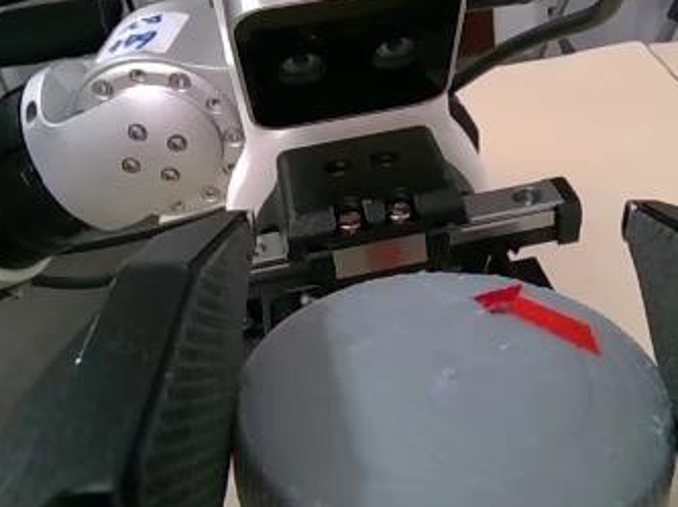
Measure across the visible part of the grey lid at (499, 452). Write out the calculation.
Physical size ≈ 4.4 cm
Endpoints: (237, 452), (672, 452)
Size in the image = 672 − 237 = 435 px
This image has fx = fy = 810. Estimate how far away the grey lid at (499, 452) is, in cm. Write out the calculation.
Depth = focal length × physical size ÷ size in the image = 810 × 4.4 ÷ 435 = 8.2 cm
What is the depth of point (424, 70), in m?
0.167
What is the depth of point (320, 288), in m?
0.168
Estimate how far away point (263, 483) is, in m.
0.078
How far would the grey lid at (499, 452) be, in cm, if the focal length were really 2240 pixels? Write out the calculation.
Depth = focal length × physical size ÷ size in the image = 2240 × 4.4 ÷ 435 = 22.7 cm
